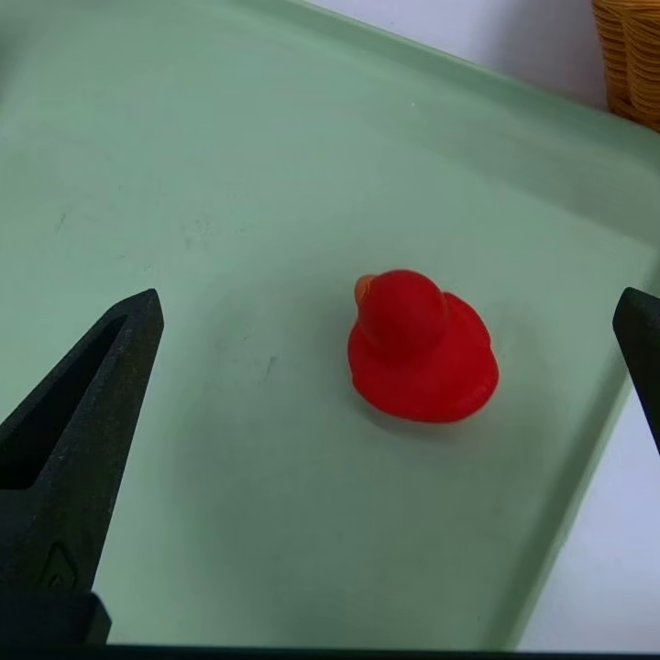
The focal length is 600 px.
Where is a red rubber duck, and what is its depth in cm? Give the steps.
Location: (422, 353)
Edges: (349, 338), (495, 357)
Size in the image = √((495 − 349)² + (357 − 338)²) = 147 px
Physical size ≈ 4.6 cm
Distance from the camera = focal length × physical size ÷ size in the image = 600 × 4.6 ÷ 147 = 18.8 cm
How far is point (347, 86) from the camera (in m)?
0.27
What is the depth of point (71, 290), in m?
0.23
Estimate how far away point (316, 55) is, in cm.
27.5
